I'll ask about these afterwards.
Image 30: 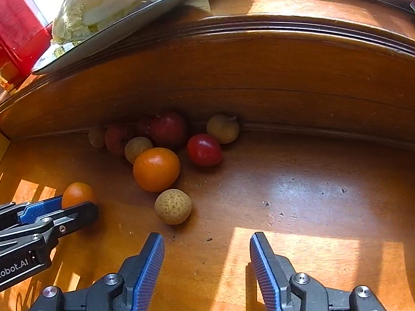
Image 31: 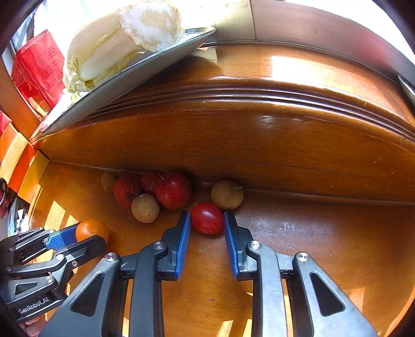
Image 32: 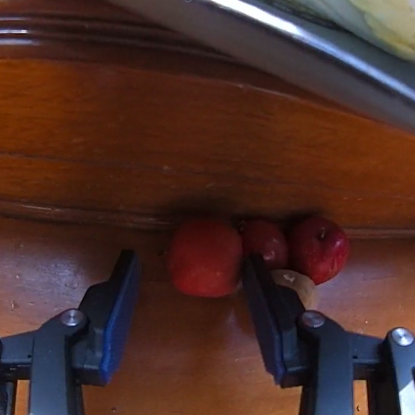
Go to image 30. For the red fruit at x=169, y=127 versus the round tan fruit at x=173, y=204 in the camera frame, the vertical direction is up.
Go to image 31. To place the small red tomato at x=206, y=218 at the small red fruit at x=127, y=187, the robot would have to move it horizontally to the left in the image.
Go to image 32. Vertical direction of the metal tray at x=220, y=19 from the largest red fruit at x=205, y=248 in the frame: up
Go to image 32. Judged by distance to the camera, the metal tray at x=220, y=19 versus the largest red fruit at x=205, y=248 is closer.
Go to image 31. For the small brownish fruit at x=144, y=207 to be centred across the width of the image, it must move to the right.
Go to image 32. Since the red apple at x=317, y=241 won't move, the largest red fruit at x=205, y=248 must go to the right in the image to meet it.
